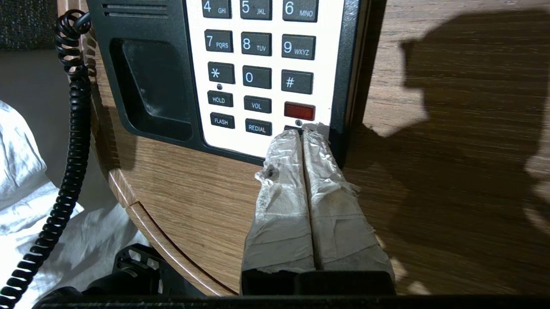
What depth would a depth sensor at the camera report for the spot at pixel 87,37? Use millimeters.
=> 215 millimetres
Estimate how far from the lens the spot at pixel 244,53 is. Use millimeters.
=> 130 millimetres
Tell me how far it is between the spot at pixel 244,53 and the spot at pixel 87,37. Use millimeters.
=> 164 millimetres
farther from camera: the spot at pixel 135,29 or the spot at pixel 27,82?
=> the spot at pixel 27,82
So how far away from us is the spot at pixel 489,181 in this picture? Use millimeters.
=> 140 millimetres
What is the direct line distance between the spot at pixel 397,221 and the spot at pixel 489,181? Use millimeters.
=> 53 millimetres
